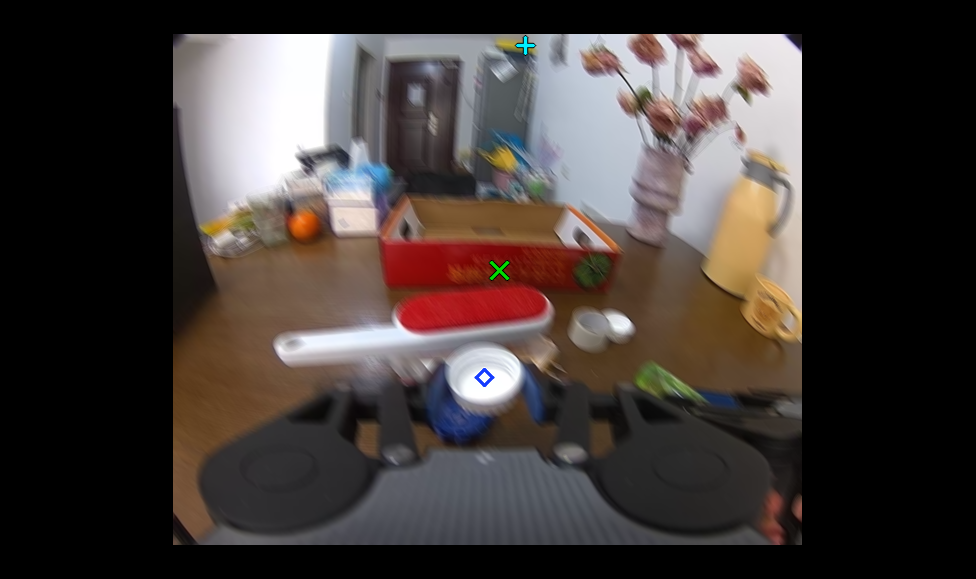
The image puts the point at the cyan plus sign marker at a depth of 229 cm.
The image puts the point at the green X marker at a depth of 38 cm.
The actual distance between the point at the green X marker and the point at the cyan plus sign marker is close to 331 cm.
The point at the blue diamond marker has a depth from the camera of 14 cm.
